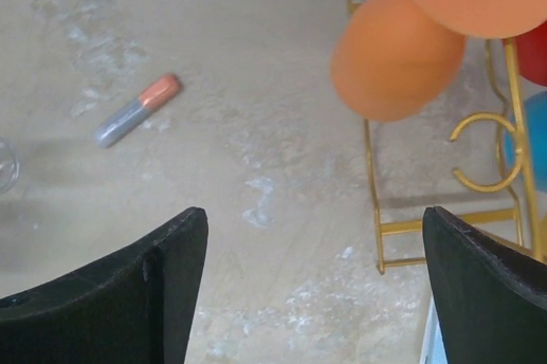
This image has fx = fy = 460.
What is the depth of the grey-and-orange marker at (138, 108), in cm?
54.0
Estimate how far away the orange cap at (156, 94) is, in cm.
53.5
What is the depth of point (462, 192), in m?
0.528
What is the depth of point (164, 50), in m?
0.538
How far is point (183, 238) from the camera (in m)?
0.122
